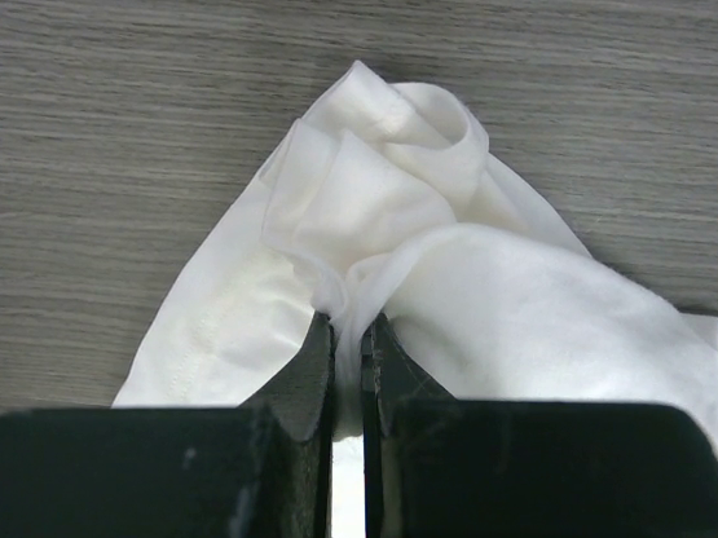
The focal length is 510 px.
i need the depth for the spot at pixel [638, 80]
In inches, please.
6.1 inches
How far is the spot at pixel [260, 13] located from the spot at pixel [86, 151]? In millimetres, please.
74 millimetres
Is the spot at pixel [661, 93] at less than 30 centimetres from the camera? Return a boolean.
True
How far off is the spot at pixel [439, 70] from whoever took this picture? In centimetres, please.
15.5 centimetres
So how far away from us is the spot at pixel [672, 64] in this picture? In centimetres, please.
15.2 centimetres
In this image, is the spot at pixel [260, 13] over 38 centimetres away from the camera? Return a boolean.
False
